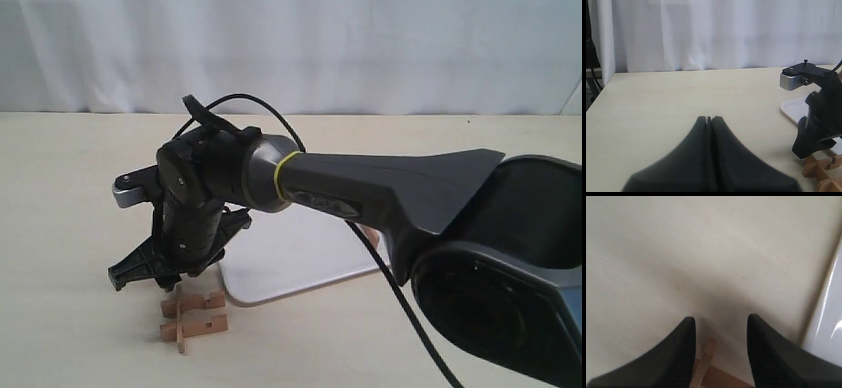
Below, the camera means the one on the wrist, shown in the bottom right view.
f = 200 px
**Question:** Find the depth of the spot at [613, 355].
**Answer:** 14.8 cm

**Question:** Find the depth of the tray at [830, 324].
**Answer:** 13.3 cm

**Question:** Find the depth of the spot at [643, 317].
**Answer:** 14.5 cm

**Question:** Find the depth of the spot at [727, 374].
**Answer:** 14.3 cm

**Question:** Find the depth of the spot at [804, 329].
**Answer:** 13.7 cm

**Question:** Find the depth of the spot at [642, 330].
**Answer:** 14.6 cm

